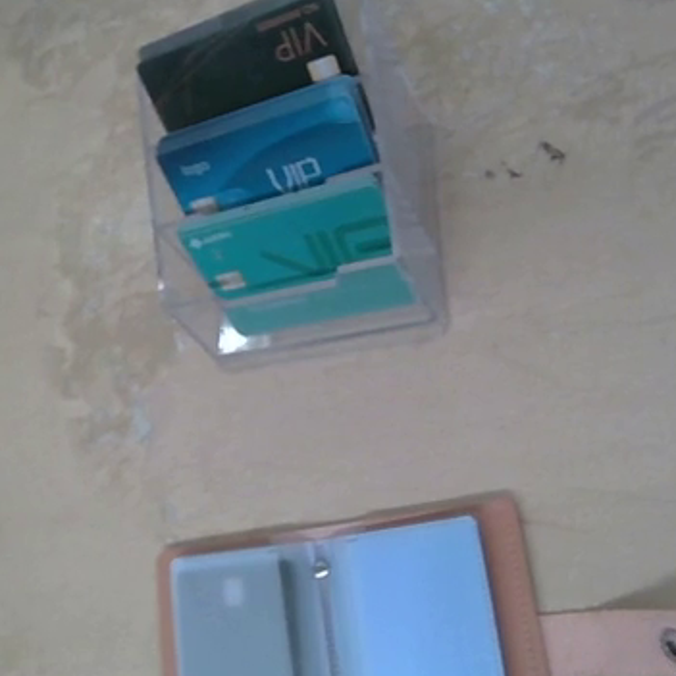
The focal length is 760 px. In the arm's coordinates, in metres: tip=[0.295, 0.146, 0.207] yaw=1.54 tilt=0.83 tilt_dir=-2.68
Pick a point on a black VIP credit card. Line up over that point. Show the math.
Black VIP credit card: pixel (241, 56)
Spot straight below the gripper: (571, 588)
Error right in the image ≈ -0.093 m
Error up in the image ≈ 0.195 m
Image right, in the arm's axes = (cos(yaw), sin(yaw)) = (cos(1.54), sin(1.54)) = (0.031, 1.000)
Image up, in the arm's axes = (-sin(yaw), cos(yaw)) = (-1.000, 0.031)
Move = error right * image right + error up * image up = -0.093 * (0.031, 1.000) + 0.195 * (-1.000, 0.031) = (-0.198, -0.087) m
Goal = tip + move = (0.295, 0.146) + (-0.198, -0.087) = (0.097, 0.059) m
Distance to move = sqrt((-0.198)^2 + (-0.087)^2) = 0.216 m
Lined up before moving (within 0.02 m)? 0.216 >= 0.02, so no
